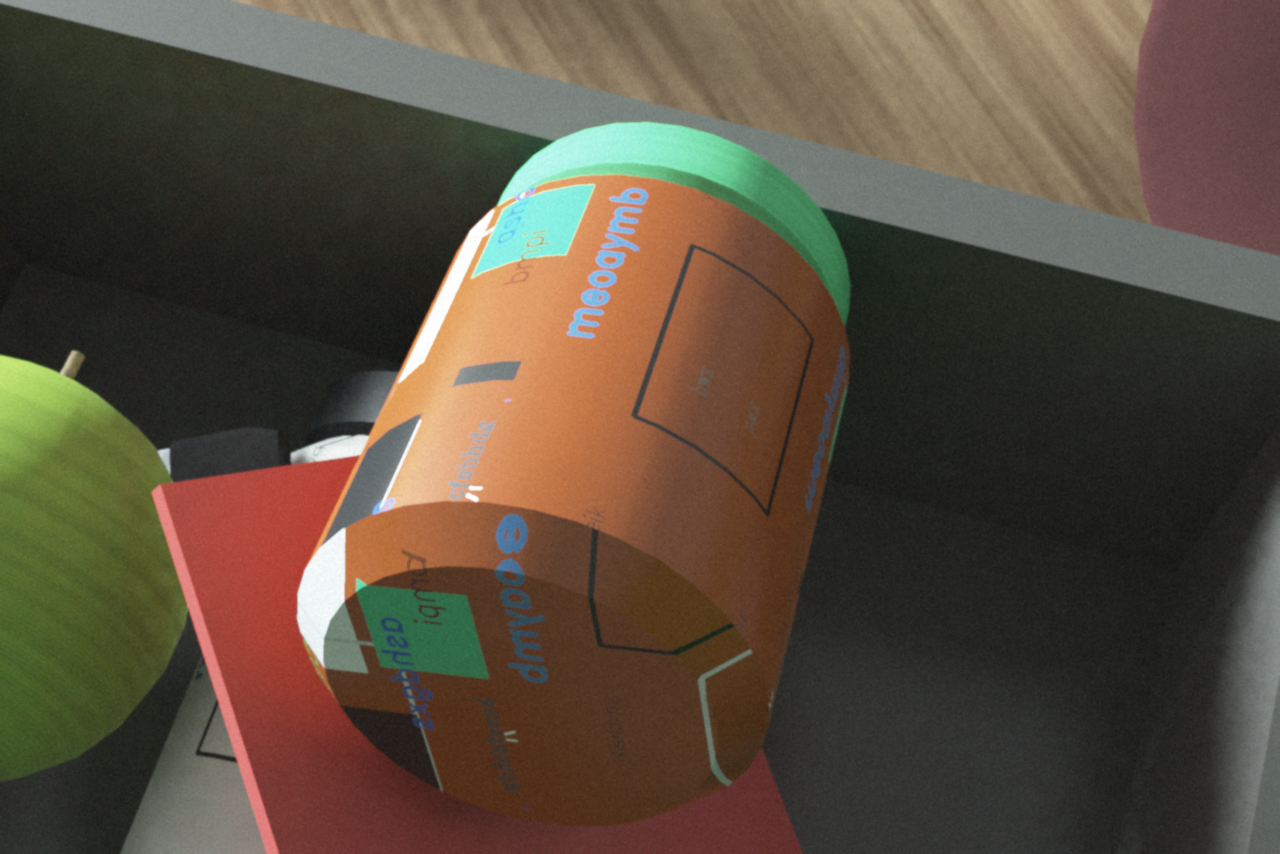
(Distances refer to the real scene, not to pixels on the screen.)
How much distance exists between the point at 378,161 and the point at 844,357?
0.102 m

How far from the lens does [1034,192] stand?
45.8 centimetres

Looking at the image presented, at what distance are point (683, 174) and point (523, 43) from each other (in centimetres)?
19.0

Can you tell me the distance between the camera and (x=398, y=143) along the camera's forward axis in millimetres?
345

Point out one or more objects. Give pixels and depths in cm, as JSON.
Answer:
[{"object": "jar", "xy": [594, 486], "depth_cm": 25.0}]

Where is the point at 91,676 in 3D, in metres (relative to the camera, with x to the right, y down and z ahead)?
(-0.089, 0.040, 0.307)

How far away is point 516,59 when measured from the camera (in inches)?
18.78

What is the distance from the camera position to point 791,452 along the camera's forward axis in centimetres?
27.8

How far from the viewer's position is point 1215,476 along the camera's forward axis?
14.46 inches

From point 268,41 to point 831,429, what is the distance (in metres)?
0.124

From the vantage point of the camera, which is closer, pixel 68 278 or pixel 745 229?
pixel 745 229

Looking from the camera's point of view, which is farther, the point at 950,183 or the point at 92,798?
the point at 92,798

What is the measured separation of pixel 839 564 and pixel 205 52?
17.5 cm

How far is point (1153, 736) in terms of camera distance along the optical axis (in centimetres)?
38.6

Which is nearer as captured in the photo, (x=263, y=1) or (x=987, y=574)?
(x=987, y=574)

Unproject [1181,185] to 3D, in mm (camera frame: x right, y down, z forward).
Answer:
(124, -55, 435)

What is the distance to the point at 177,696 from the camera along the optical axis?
1.348ft

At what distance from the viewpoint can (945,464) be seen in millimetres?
400
